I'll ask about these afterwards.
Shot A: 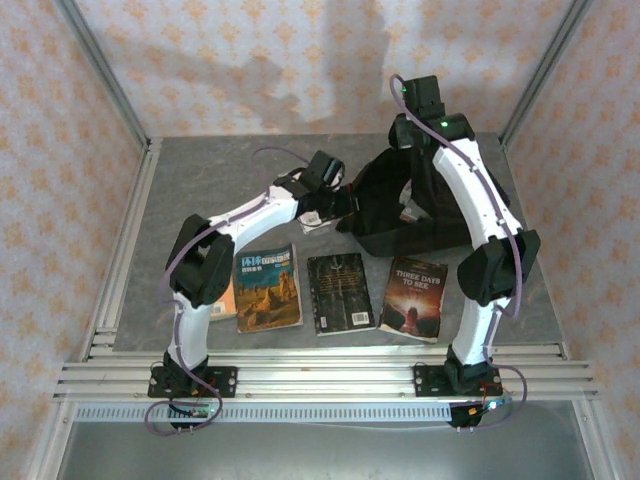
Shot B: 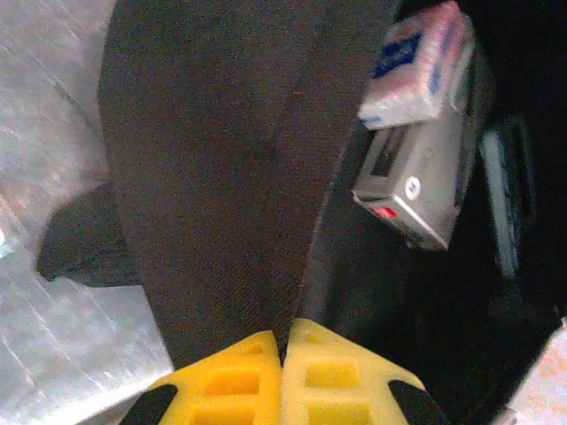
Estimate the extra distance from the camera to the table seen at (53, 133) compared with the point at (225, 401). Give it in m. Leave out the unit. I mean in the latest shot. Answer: 0.091
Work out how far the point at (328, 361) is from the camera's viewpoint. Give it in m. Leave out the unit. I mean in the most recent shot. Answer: 0.070
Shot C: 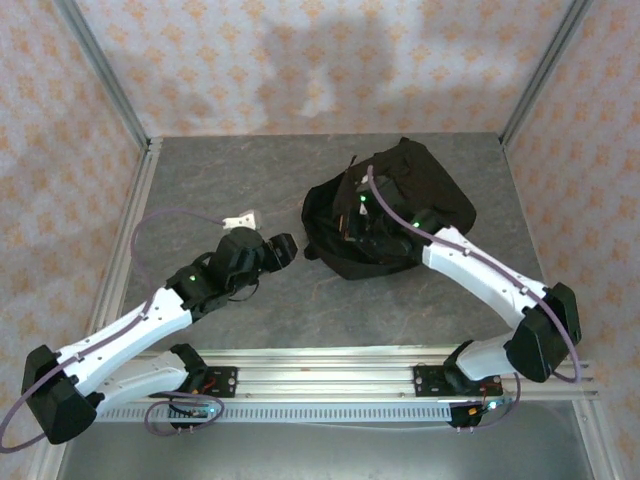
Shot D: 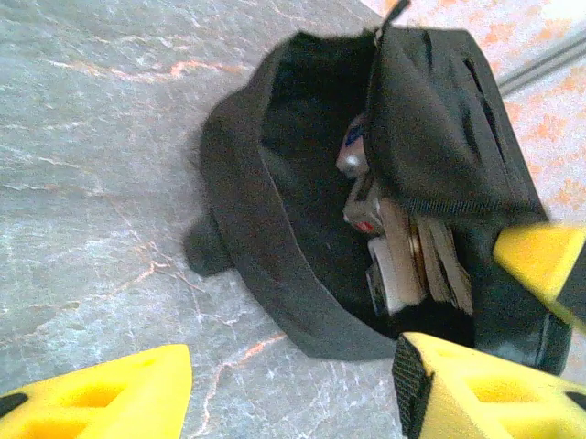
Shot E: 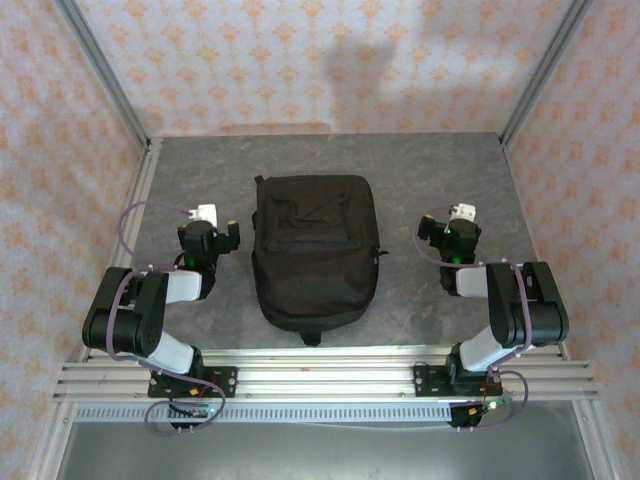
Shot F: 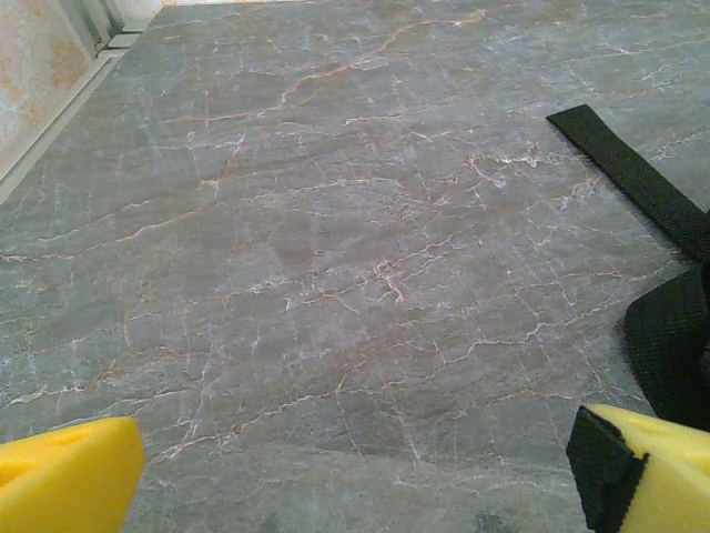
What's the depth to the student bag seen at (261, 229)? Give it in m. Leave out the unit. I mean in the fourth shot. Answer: 0.235
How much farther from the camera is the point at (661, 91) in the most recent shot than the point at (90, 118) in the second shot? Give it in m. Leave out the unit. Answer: 0.102
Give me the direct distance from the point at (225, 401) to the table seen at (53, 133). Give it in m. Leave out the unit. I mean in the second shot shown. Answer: 0.145
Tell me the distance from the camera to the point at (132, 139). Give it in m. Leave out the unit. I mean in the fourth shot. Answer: 0.284
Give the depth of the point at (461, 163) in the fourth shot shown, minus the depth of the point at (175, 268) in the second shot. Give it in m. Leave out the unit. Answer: 0.071
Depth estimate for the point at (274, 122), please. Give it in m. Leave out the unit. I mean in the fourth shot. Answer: 0.344
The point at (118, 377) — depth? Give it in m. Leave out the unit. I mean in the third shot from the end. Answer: 0.071
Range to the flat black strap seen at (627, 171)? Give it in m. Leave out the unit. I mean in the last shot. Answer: 0.222
